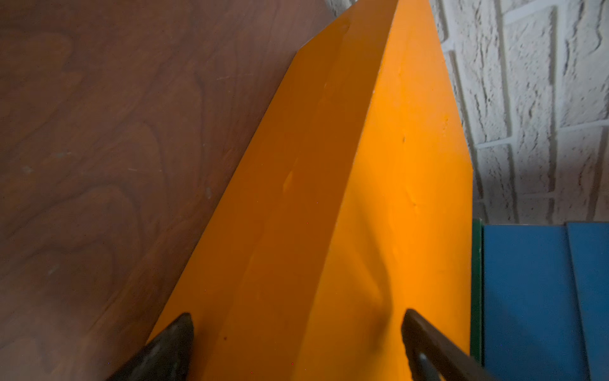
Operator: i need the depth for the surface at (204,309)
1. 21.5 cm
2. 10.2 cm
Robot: 2. 10.2 cm
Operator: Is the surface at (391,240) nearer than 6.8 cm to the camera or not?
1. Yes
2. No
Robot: 2. No
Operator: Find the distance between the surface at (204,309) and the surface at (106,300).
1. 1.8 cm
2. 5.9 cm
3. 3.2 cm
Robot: 2. 5.9 cm
